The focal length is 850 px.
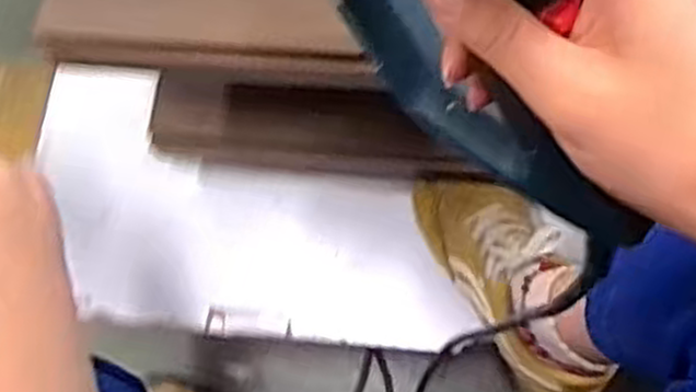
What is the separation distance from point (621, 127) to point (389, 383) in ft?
2.462

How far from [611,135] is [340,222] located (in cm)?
58.7

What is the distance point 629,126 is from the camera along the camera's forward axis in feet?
0.795

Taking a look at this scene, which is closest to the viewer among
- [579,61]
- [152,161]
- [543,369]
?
[579,61]

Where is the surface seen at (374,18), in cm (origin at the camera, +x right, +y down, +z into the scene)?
(1.1, -7.0, 32.7)

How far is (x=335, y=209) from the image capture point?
82.4cm

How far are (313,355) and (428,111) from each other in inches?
27.41

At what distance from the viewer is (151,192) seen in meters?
0.870

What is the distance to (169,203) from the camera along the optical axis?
87.0cm

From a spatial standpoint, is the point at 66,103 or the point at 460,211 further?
the point at 66,103

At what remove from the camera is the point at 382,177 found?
80.0 centimetres

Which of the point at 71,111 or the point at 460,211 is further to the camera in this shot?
the point at 71,111

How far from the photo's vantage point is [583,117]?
0.243 meters

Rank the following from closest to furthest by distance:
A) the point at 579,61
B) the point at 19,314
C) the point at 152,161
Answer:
the point at 579,61 < the point at 19,314 < the point at 152,161

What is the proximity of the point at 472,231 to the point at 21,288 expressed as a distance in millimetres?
378

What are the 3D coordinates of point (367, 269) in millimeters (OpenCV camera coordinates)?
(20, 68, 821)

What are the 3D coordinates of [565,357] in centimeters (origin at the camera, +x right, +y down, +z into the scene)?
(16.9, 12.3, 66.9)

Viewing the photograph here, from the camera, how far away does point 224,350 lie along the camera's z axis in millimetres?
994

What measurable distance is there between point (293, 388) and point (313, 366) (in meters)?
0.034

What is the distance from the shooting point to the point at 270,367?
1.000 m

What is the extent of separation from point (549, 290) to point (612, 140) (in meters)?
0.444

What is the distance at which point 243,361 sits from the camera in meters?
0.999

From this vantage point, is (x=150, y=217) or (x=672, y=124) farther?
(x=150, y=217)
